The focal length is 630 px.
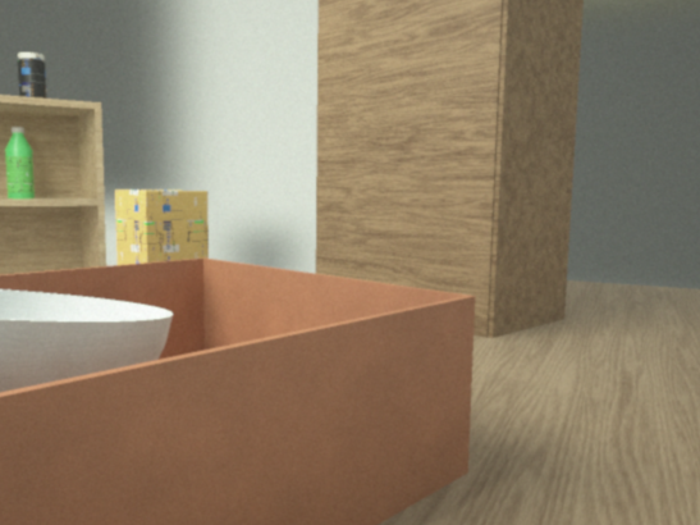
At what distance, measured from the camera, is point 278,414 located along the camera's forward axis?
0.29m

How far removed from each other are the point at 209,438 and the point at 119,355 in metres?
0.06

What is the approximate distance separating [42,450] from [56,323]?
0.182 feet

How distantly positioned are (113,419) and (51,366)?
42 mm

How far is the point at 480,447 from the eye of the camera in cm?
47.0

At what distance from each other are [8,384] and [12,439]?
46mm

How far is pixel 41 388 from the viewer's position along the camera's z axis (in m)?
0.21

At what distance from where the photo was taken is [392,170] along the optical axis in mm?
917

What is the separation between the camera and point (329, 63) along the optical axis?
3.258 ft

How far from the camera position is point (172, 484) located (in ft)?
0.82

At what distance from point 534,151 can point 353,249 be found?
11.80 inches

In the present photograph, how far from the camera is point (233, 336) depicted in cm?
58.3

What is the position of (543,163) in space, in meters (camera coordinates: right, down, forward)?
(0.260, -0.134, 0.869)

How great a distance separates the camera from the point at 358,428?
33.6 cm

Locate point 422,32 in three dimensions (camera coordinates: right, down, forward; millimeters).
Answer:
(98, -309, 862)

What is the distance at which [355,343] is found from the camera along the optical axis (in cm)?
32.8

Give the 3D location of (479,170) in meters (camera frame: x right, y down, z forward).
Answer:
(0.164, -0.116, 0.814)
